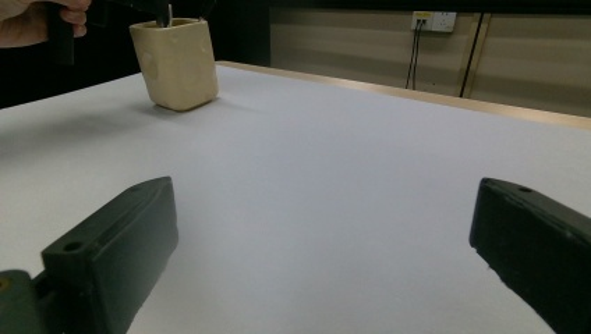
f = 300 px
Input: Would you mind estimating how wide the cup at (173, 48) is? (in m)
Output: about 0.099 m
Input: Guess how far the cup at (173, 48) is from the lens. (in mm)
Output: about 372 mm
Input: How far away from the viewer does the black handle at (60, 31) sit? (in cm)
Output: about 34.4 cm
